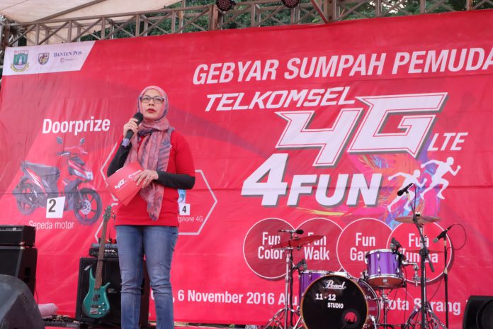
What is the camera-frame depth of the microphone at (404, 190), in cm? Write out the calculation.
Opposite edges: (397, 194), (413, 184)
Real size across the line of sight ≈ 15.7 cm
Size in pixels = √((413 − 397)² + (194 − 184)²) = 19 px
Focal length ≈ 730 px
Depth = focal length × real size ÷ size in pixels = 730 × 15.7 ÷ 19 = 603.2 cm
